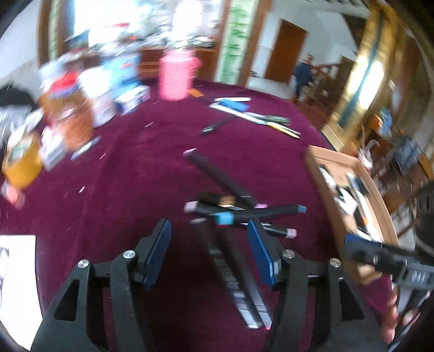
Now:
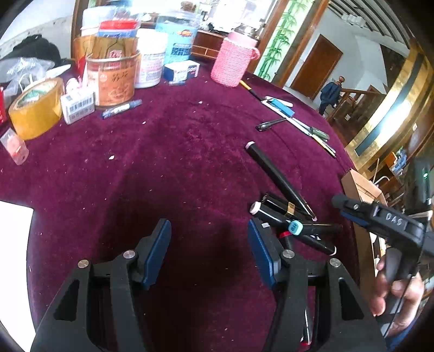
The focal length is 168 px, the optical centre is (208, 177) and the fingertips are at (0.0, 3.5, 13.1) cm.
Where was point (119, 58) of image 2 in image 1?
[73, 109]
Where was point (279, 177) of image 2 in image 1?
[218, 174]
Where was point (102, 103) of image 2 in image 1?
[70, 148]
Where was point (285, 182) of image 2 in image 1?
[225, 178]
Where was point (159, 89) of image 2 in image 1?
[114, 121]
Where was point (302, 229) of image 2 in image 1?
[235, 218]
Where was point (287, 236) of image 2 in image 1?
[227, 227]
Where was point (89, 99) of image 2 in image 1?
[58, 148]
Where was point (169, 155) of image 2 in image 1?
[121, 179]
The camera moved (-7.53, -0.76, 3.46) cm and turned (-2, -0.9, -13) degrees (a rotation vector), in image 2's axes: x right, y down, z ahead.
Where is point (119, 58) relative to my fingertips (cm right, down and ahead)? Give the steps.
In image 1: (73, 109)
Lens distortion: too large to triangulate
Estimated depth ≈ 15.2 cm
Right of the camera ≈ -11.4 cm
Down from the camera ≈ -15.4 cm
From the fingertips = (right, down, depth) - fingertips = (-11.4, -15.4, 15.2) - (0.0, 3.5, 13.1) = (-11.4, -18.9, 2.1) cm
If I closed now, would that point be between the fingertips? no
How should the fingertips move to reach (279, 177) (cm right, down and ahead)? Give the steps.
In image 1: (218, 174)
Lens distortion: too large to triangulate
Estimated depth ≈ 20.8 cm
Right of the camera ≈ 9.5 cm
Down from the camera ≈ -0.1 cm
From the fingertips = (right, down, depth) - fingertips = (9.5, -0.1, 20.8) - (0.0, 3.5, 13.1) = (9.5, -3.6, 7.7) cm
If I closed now, would that point be between the fingertips? no
